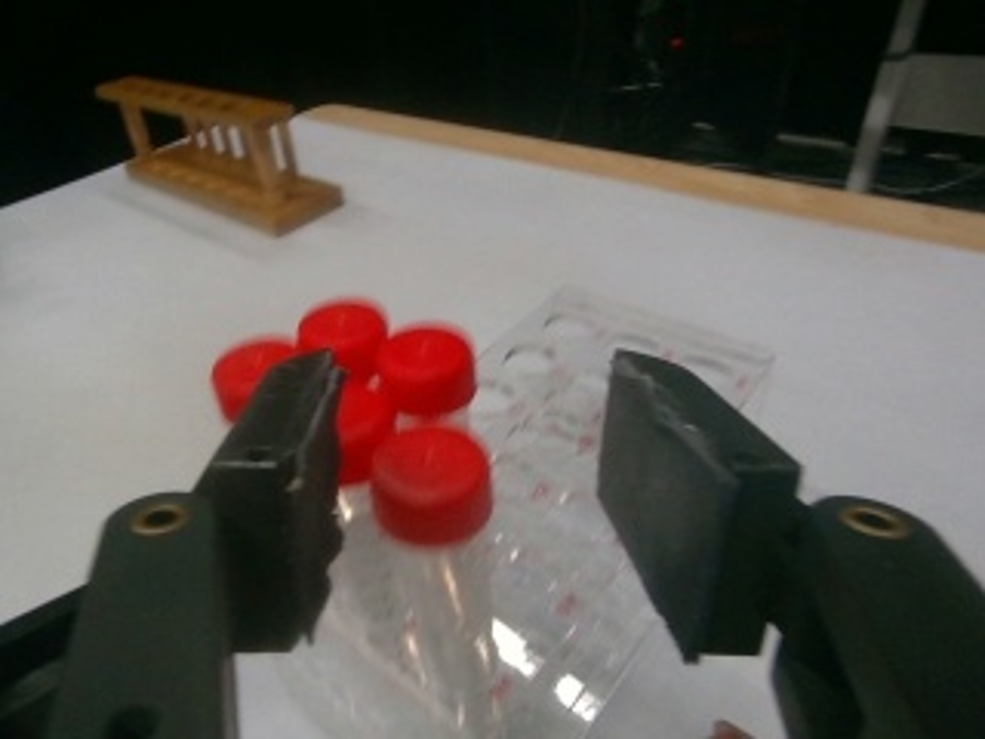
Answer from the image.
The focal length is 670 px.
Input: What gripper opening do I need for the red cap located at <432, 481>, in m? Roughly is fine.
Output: Around 0.02 m.
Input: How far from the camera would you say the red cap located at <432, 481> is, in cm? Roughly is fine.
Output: Around 12 cm.
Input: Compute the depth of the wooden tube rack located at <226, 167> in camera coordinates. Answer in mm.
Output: Around 578 mm.
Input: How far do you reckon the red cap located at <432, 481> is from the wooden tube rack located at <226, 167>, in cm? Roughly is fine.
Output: Around 52 cm.
